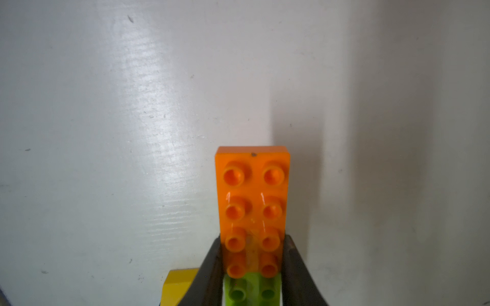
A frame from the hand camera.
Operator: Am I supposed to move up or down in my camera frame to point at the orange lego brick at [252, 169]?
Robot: Up
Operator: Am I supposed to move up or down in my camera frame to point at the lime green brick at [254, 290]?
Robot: Down
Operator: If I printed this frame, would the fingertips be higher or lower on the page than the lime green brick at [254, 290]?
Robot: Higher
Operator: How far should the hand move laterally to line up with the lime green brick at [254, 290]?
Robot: Right 0.3cm
